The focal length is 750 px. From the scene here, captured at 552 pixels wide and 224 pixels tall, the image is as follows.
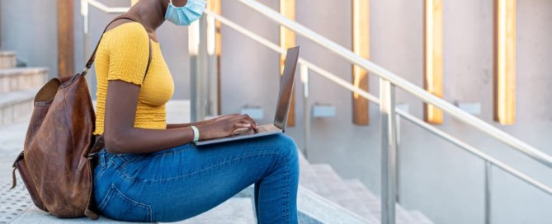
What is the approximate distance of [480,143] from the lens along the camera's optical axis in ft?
19.6

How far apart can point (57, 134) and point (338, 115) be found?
425 cm

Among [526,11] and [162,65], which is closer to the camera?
[162,65]

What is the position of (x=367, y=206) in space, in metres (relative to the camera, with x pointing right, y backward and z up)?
(0.51, -4.14, -0.52)

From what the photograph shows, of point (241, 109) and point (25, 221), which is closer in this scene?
point (25, 221)

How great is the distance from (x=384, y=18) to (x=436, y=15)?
454 mm

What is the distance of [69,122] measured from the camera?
5.46 ft

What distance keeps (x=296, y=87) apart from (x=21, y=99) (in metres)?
2.13

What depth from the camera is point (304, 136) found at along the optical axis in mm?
4730

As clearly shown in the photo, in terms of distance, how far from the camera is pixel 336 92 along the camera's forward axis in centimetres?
576

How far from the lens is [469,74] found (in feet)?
19.4

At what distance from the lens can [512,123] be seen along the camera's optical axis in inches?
230

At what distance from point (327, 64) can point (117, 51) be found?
415cm

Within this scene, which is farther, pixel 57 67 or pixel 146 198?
pixel 57 67

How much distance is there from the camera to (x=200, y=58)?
2.74m

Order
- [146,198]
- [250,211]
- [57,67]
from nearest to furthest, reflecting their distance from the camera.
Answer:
[146,198] → [250,211] → [57,67]

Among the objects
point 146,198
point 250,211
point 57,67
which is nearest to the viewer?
point 146,198

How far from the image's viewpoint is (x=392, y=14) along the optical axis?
5816 millimetres

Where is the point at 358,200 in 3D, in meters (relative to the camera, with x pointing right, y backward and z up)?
(0.45, -4.09, -0.49)

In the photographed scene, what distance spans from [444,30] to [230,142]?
4479 mm

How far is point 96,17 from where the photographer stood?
543 centimetres

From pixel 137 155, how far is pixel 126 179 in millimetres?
59

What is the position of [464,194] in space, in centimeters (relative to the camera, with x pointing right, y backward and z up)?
(151, -595, -66)
